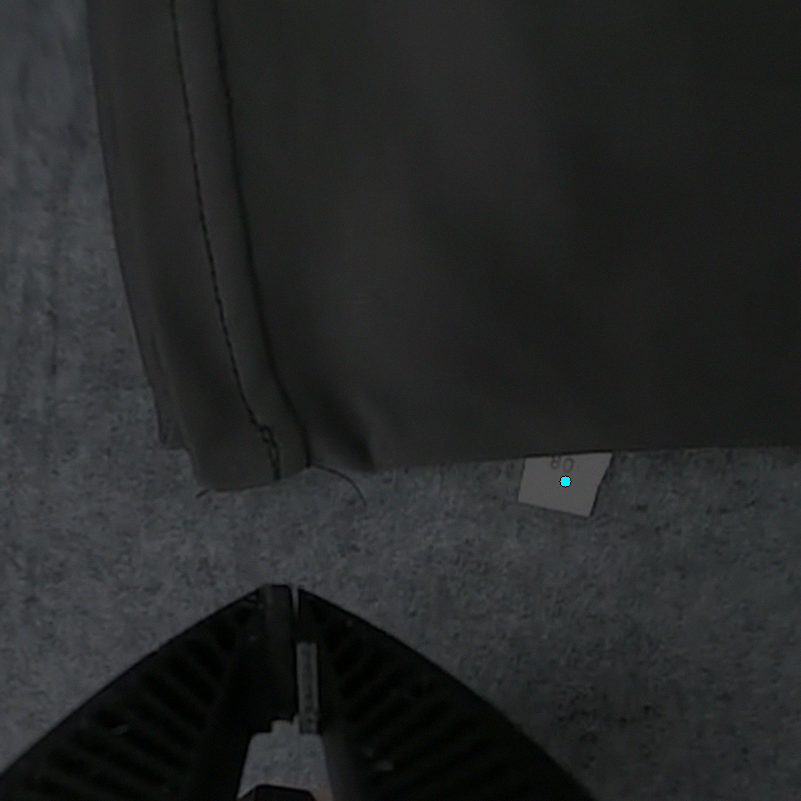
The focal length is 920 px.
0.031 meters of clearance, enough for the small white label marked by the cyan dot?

Yes

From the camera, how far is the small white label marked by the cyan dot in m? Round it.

0.19 meters

